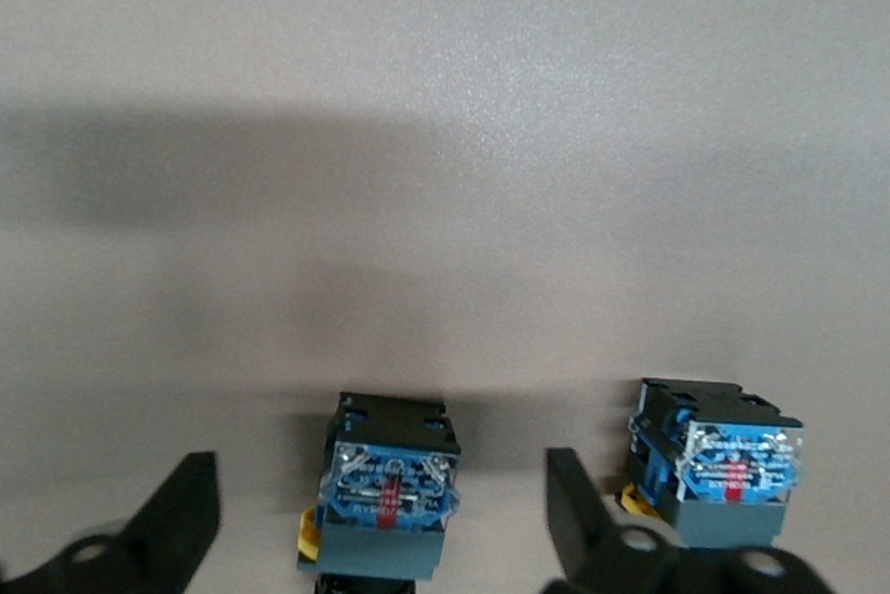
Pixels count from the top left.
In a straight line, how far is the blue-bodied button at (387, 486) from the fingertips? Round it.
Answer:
About 0.02 meters.
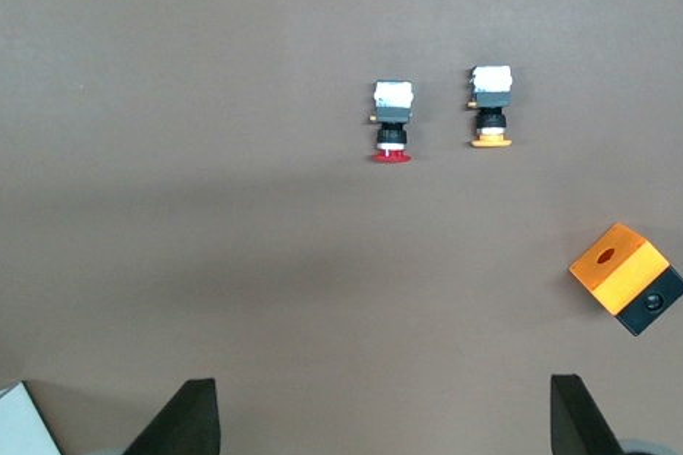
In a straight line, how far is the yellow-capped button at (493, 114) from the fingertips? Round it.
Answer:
About 0.41 meters.
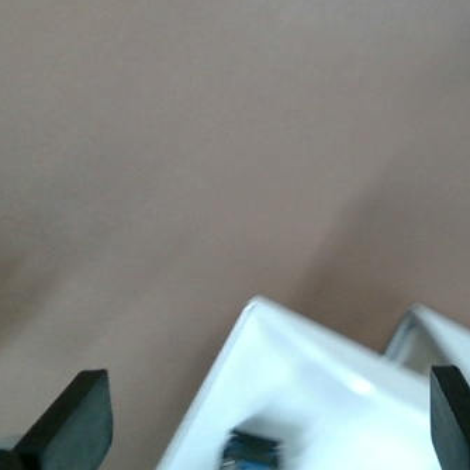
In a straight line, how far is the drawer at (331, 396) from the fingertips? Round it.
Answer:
About 0.18 meters.
